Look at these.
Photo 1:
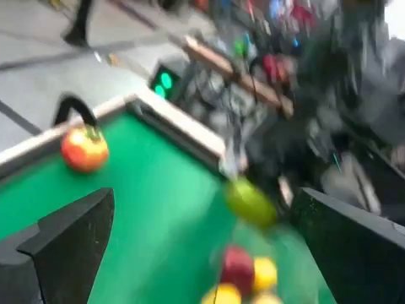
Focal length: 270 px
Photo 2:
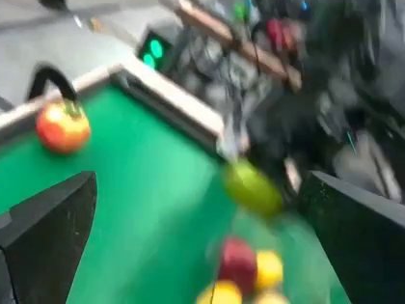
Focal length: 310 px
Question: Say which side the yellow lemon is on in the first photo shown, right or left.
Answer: Right.

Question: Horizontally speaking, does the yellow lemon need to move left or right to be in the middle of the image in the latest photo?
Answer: Left.

